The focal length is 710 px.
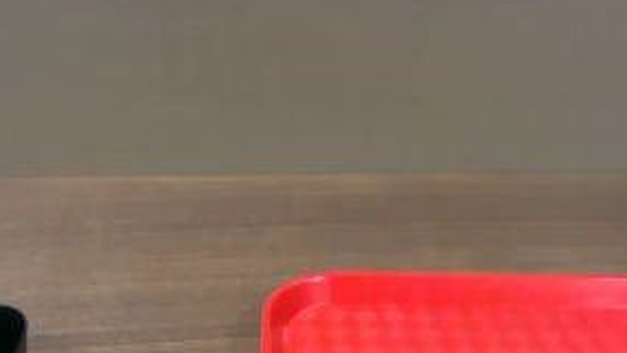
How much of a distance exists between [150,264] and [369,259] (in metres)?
0.150

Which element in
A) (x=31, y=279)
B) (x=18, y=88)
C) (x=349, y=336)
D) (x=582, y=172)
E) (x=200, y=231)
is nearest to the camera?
(x=349, y=336)

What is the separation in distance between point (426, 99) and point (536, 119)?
98mm

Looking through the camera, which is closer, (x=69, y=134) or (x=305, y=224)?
(x=305, y=224)

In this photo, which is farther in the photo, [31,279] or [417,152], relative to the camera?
[417,152]

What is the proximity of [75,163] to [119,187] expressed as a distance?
0.051 meters

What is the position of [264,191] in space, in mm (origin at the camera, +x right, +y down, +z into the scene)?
(-41, 14, 589)

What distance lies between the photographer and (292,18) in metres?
0.574

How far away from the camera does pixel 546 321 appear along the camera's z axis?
1.394 feet

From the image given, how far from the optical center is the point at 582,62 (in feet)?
1.991

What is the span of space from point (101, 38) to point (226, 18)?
0.100 metres

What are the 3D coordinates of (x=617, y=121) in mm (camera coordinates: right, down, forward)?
(258, -45, 630)

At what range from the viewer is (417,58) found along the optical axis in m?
0.595

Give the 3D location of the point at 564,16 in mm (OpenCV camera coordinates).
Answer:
(197, -124, 591)

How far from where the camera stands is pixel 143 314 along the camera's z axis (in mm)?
420

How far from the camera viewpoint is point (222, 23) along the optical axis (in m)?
0.571

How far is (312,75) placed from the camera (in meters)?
0.593

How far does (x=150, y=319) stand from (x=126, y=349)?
3.2 centimetres

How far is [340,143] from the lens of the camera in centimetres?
61.8

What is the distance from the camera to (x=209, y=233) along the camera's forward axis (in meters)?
0.518

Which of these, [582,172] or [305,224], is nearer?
[305,224]

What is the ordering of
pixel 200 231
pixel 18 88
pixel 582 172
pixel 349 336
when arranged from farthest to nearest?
pixel 582 172 > pixel 18 88 > pixel 200 231 > pixel 349 336

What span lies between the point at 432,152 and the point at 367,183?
2.63 inches
